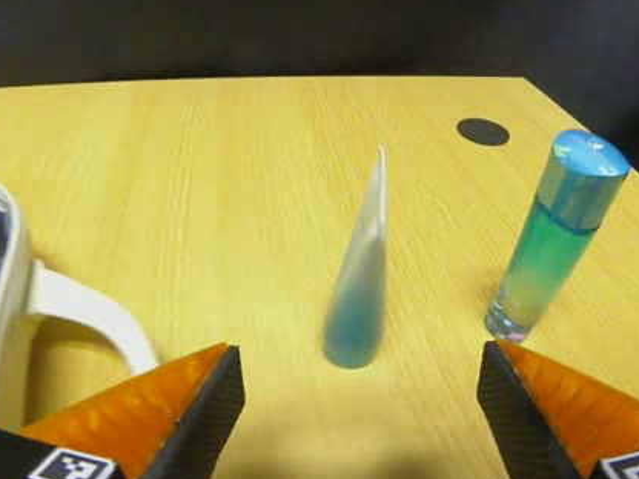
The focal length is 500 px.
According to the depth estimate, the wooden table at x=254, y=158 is 378 millimeters from the camera.
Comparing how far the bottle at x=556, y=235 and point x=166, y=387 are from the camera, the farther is the bottle at x=556, y=235.
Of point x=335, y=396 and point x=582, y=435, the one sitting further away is point x=335, y=396.
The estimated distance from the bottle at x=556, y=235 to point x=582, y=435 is 128 millimeters.
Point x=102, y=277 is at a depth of 275 millimeters.
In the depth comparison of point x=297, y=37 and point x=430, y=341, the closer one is point x=430, y=341.
